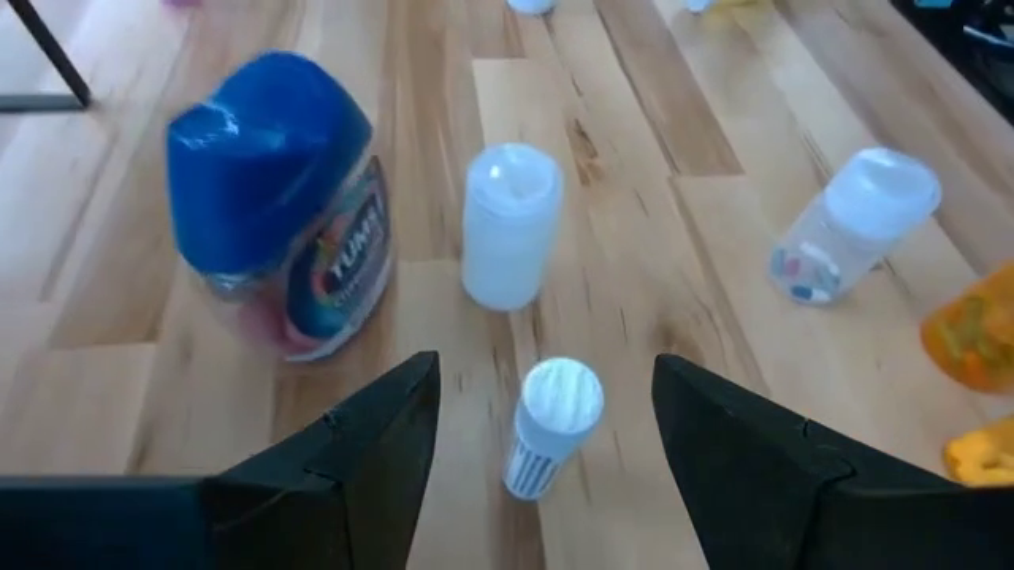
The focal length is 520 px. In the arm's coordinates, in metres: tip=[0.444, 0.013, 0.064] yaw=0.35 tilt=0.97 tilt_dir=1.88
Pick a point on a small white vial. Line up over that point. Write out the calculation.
Small white vial: pixel (545, 426)
Where the gripper would land: (554, 388)
Error right in the image ≈ -0.002 m
Error up in the image ≈ -0.009 m
Image right, in the arm's axes = (cos(yaw), sin(yaw)) = (cos(0.35), sin(0.35)) = (0.939, 0.343)
Image up, in the arm's axes = (-sin(yaw), cos(yaw)) = (-0.343, 0.939)
Move = error right × image right + error up × image up = -0.002 × (0.939, 0.343) + (-0.009) × (-0.343, 0.939) = (0.001, -0.009) m
Goal = tip + move = (0.444, 0.013) + (0.001, -0.009) = (0.445, 0.004) m
Length of the move = √(0.001² + (-0.009)²) = 0.009 m
Lined up to begin with (within 0.02 m)? 0.009 < 0.02, so yes
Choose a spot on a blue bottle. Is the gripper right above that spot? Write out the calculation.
Blue bottle: pixel (284, 201)
Where the gripper would land: (554, 388)
Error right in the image ≈ -0.067 m
Error up in the image ≈ 0.045 m
Image right, in the arm's axes = (cos(yaw), sin(yaw)) = (cos(0.35), sin(0.35)) = (0.939, 0.343)
Image up, in the arm's axes = (-sin(yaw), cos(yaw)) = (-0.343, 0.939)
Move = error right × image right + error up × image up = -0.067 × (0.939, 0.343) + 0.045 × (-0.343, 0.939) = (-0.078, 0.019) m
Goal = tip + move = (0.444, 0.013) + (-0.078, 0.019) = (0.366, 0.032) m
Length of the move = √((-0.078)² + 0.019²) = 0.080 m
Lined up (within 0.02 m)? 0.080 ≥ 0.02, so no
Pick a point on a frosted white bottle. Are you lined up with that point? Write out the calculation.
Frosted white bottle: pixel (507, 225)
Where the gripper would land: (554, 388)
Error right in the image ≈ -0.009 m
Error up in the image ≈ 0.065 m
Image right, in the arm's axes = (cos(yaw), sin(yaw)) = (cos(0.35), sin(0.35)) = (0.939, 0.343)
Image up, in the arm's axes = (-sin(yaw), cos(yaw)) = (-0.343, 0.939)
Move = error right × image right + error up × image up = -0.009 × (0.939, 0.343) + 0.065 × (-0.343, 0.939) = (-0.031, 0.058) m
Goal = tip + move = (0.444, 0.013) + (-0.031, 0.058) = (0.413, 0.071) m
Length of the move = √((-0.031)² + 0.058²) = 0.066 m
Lined up (within 0.02 m)? 0.066 ≥ 0.02, so no
